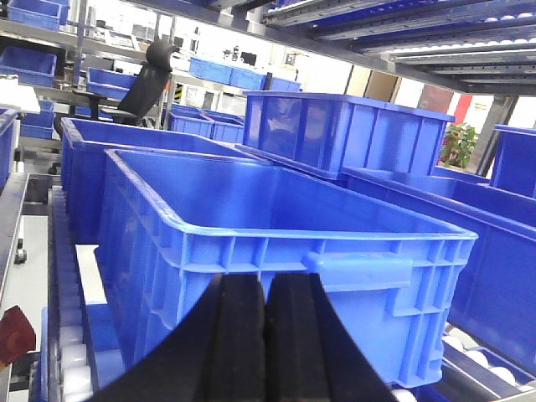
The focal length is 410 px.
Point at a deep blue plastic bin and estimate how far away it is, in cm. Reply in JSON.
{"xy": [315, 133], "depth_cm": 87.8}
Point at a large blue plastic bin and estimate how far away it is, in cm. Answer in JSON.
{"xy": [237, 234], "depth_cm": 28.4}
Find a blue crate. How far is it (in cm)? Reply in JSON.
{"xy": [34, 66], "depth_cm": 263.4}
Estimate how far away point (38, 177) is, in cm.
96.5
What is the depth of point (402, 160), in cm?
92.4
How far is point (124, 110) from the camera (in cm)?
250.6
